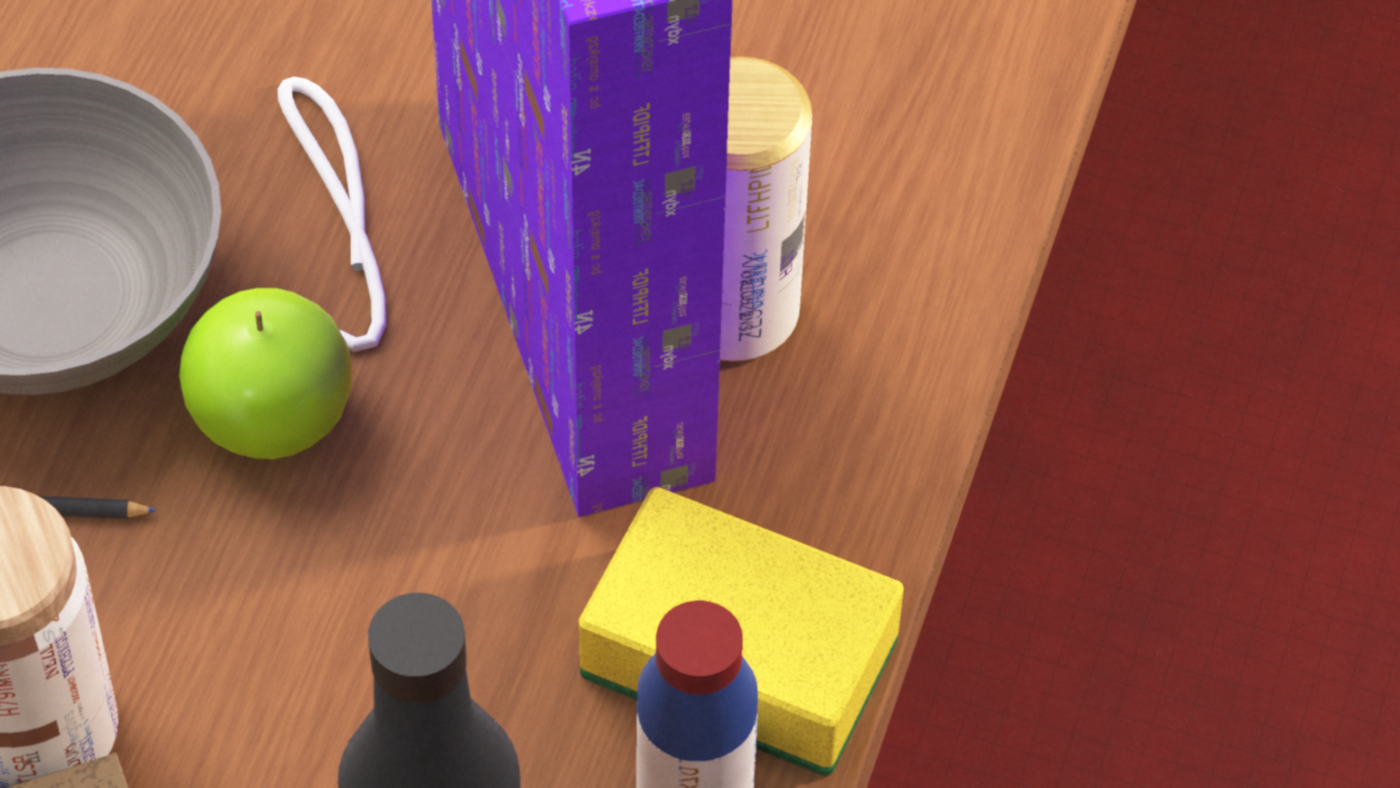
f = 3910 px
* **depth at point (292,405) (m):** 1.48
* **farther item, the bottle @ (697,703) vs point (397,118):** point (397,118)
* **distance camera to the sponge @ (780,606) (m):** 1.44
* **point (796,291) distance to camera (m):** 1.53
